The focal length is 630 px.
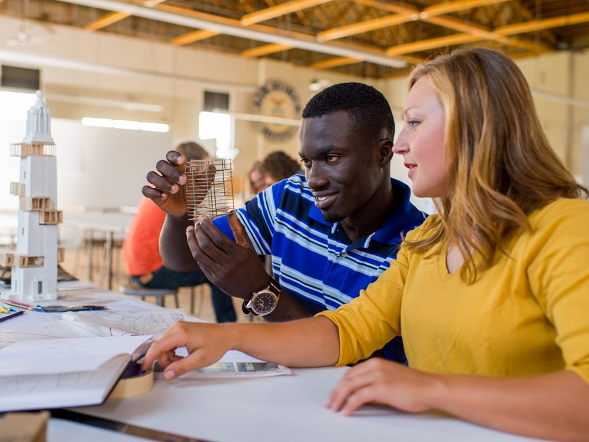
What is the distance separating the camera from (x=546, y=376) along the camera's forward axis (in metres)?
0.82

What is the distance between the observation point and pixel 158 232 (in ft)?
12.1

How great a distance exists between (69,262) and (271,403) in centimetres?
802

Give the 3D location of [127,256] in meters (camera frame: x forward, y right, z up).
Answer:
(3.73, -0.99, -0.21)

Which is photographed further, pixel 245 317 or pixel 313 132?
pixel 245 317

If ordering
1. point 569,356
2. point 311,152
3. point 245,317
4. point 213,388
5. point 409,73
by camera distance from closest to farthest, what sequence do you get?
point 569,356 < point 213,388 < point 409,73 < point 311,152 < point 245,317

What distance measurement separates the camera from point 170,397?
0.95 meters

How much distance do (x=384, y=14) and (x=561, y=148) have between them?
376 centimetres

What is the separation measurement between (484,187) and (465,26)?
909 centimetres

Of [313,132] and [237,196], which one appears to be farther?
[237,196]

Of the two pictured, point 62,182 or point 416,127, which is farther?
point 62,182

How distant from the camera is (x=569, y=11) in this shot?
9.72m

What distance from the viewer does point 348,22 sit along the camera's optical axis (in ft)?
35.8

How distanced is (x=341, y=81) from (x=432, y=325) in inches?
512

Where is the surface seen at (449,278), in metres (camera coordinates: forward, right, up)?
(1.09, 0.27, -0.10)

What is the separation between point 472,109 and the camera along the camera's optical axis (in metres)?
1.02

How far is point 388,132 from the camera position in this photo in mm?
1704

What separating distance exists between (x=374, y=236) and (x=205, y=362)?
699 millimetres

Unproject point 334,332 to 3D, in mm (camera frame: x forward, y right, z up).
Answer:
(1182, 75, -209)

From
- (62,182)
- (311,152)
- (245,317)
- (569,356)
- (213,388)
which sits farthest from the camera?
(62,182)

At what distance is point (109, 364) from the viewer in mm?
913

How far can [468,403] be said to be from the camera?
0.84m

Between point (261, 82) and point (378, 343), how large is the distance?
11.6 meters
